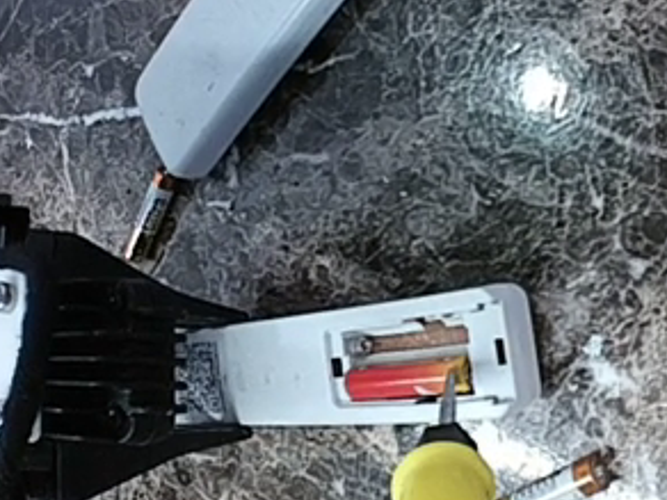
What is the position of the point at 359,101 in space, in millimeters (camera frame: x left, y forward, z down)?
(-8, 255, -49)

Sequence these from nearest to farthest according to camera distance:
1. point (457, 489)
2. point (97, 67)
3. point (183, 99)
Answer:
point (457, 489) < point (183, 99) < point (97, 67)

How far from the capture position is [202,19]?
0.922 ft

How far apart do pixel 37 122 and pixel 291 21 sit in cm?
21.5

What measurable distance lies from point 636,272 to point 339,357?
0.091 metres

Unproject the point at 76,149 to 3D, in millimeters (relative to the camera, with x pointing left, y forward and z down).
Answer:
(130, 377, -48)

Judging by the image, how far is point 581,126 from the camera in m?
0.203

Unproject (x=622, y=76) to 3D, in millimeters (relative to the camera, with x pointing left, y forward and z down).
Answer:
(-77, 195, -46)

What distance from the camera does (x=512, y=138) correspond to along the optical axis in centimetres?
21.7

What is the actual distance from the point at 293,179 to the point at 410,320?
81mm

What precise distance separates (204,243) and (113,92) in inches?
3.94

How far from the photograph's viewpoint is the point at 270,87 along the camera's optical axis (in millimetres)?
273

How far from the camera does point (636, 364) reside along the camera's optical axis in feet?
0.633

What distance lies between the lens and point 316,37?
268mm

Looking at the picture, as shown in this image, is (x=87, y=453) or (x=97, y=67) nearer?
(x=87, y=453)

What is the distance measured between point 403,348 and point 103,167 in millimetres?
200

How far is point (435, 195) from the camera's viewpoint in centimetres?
23.5

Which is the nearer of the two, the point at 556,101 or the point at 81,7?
the point at 556,101

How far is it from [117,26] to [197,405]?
0.612ft

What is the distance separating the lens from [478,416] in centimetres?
20.9

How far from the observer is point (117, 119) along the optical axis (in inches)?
13.84

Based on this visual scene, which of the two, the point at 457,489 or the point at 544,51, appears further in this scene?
the point at 544,51

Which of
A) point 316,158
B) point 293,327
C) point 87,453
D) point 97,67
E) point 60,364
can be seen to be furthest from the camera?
point 97,67
